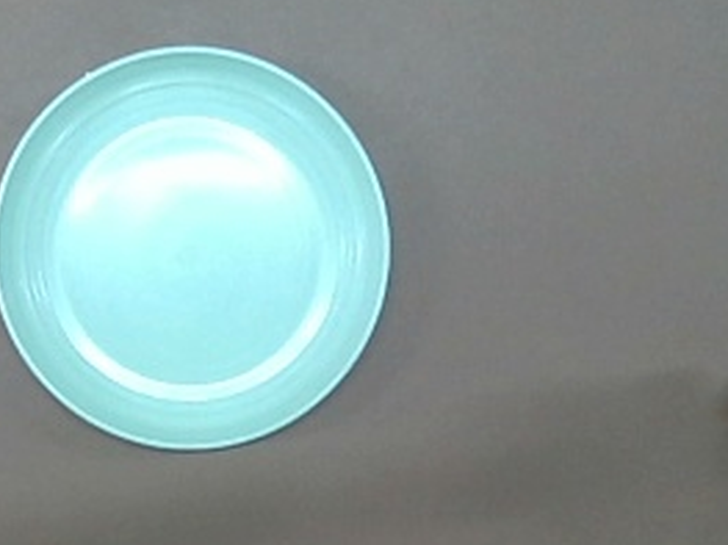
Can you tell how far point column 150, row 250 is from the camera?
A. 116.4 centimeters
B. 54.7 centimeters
B. 54.7 centimeters
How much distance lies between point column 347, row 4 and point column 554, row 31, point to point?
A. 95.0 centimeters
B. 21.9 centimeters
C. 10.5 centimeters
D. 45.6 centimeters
C. 10.5 centimeters
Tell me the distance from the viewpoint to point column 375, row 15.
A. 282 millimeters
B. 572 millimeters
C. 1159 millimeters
B. 572 millimeters
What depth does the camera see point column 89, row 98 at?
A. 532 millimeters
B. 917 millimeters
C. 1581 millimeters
A. 532 millimeters
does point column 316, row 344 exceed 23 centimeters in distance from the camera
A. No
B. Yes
B. Yes
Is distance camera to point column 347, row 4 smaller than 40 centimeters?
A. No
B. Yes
A. No
